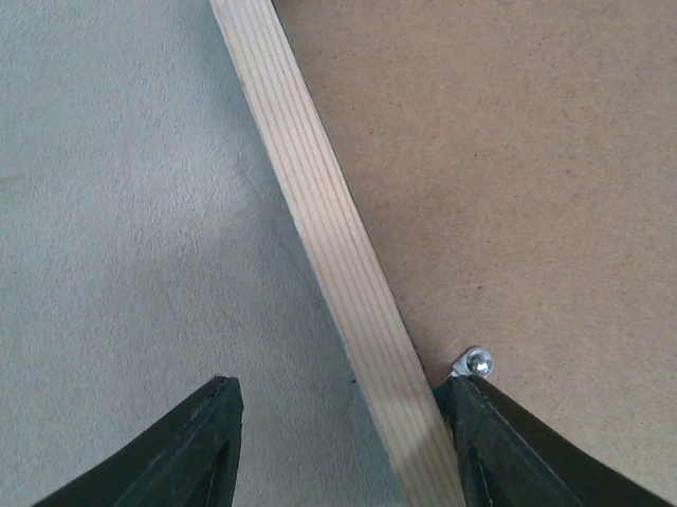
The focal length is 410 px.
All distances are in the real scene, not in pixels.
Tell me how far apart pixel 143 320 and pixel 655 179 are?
0.491 ft

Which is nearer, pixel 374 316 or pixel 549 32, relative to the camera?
pixel 374 316

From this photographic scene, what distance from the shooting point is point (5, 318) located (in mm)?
109

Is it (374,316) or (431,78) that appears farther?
(431,78)

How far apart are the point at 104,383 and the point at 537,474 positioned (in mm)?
103

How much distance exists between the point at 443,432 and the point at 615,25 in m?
0.13

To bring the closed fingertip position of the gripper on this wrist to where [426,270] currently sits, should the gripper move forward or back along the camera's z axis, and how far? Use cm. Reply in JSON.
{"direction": "forward", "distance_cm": 1.8}

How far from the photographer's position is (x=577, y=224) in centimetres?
11.6

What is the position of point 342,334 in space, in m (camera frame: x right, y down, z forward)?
(0.000, 0.018, 0.093)

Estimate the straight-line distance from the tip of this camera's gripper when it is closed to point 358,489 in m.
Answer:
0.03

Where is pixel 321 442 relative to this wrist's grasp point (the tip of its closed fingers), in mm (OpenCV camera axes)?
(-6, 15, 12)

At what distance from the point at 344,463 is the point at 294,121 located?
8.8cm

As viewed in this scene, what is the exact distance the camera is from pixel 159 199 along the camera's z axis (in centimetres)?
11.4

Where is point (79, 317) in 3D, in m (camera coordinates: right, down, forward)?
(-0.069, 0.017, 0.109)

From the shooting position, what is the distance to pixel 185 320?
0.361 ft

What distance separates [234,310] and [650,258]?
4.60 inches

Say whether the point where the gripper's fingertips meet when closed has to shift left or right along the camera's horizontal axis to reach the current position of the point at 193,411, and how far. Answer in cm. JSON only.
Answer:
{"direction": "left", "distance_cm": 2.8}

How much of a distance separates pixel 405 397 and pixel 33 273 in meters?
0.10

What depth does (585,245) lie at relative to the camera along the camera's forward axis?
0.12 m

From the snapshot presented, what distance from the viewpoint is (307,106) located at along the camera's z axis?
10.5 cm

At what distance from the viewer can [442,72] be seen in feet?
0.40

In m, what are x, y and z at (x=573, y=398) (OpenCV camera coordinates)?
(0.063, 0.039, 0.110)

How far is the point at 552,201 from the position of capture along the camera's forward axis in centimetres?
11.7

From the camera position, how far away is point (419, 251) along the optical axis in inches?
4.49
